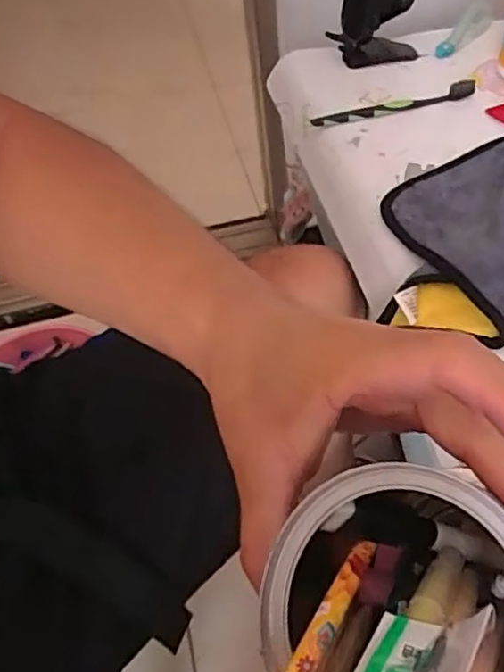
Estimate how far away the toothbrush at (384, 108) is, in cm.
61.2
